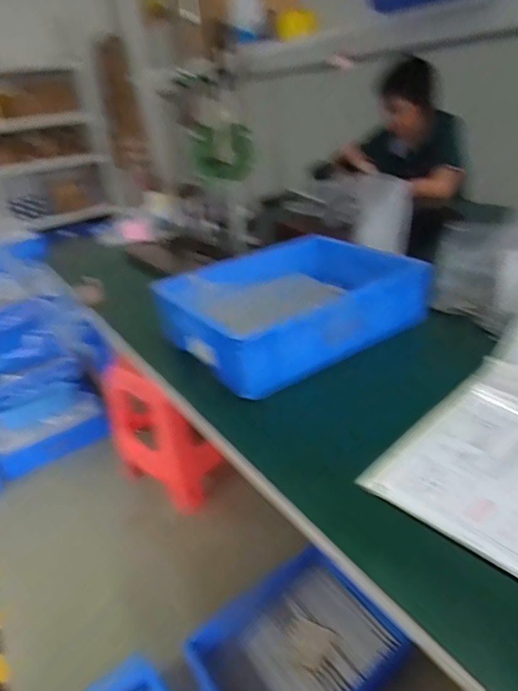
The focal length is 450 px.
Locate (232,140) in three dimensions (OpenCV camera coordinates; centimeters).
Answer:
(-6.0, -46.0, 101.1)

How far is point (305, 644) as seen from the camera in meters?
0.970

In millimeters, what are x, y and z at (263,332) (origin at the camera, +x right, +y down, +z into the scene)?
(7, -19, 648)

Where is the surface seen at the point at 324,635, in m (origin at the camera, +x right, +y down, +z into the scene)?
(0.141, 0.629, 0.975)

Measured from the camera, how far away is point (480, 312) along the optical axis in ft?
2.573

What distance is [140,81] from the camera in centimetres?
128.8

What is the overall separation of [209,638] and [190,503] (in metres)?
0.358

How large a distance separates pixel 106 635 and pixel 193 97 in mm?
1233

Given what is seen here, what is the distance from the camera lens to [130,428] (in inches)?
54.31

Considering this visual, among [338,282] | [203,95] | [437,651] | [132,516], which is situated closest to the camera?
[437,651]

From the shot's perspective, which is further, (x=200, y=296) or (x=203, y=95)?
(x=203, y=95)

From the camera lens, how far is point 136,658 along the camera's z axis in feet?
3.178

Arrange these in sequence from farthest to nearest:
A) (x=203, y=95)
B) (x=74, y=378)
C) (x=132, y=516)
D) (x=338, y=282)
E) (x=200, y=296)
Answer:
(x=74, y=378)
(x=132, y=516)
(x=203, y=95)
(x=338, y=282)
(x=200, y=296)

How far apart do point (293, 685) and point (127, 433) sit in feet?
2.610

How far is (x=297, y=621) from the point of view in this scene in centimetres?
100.7

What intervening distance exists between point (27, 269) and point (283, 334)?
64.87 inches

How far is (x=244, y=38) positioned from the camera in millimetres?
927

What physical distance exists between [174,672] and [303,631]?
28.7cm

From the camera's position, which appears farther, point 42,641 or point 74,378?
point 74,378

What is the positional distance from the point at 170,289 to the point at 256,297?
167 millimetres

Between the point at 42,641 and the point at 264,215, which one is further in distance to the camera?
the point at 264,215

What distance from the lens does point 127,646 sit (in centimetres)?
100.8

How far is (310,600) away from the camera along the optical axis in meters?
1.031
